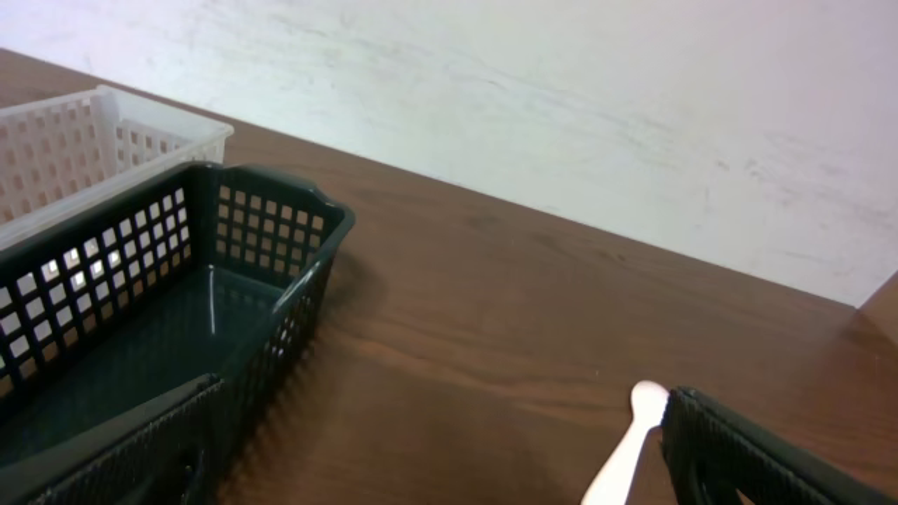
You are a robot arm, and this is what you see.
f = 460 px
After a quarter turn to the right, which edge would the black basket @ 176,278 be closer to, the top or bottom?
top
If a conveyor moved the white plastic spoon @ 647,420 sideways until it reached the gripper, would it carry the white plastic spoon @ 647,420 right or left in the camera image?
left
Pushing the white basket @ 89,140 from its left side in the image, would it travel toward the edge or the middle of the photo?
the middle
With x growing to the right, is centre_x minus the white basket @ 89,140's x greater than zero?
yes
